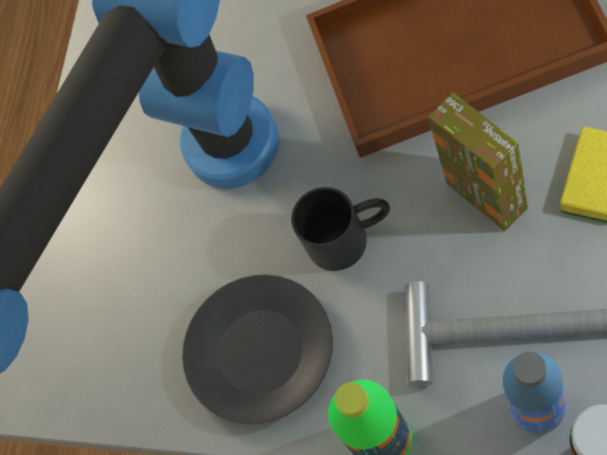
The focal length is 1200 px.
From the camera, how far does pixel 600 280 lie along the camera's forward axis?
50.46 inches

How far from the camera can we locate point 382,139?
1.38 meters

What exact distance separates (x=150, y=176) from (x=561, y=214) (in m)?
0.49

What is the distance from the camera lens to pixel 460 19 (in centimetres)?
144.3

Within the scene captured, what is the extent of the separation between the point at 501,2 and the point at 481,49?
0.07 metres

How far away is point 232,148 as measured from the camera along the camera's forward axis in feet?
4.55

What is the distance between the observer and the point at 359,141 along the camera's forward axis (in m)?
1.38

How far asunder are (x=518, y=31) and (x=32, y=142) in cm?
59.4

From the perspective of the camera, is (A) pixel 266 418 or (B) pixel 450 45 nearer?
(A) pixel 266 418

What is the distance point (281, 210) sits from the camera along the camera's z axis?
1.40m

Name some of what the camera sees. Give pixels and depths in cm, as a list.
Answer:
- plate [257,349]: 133.6 cm
- bottle [368,420]: 113.0 cm

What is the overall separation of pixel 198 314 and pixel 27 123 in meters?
1.19

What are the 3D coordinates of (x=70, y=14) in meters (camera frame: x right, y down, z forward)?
(-0.484, -0.443, 2.503)

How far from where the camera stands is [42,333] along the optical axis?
1.41 m

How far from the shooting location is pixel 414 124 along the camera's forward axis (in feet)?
4.51

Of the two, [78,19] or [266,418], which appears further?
[78,19]

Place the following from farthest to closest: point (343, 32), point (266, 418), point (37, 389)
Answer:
point (343, 32)
point (37, 389)
point (266, 418)

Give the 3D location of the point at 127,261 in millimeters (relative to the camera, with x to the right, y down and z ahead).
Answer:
(-208, 40, 1421)
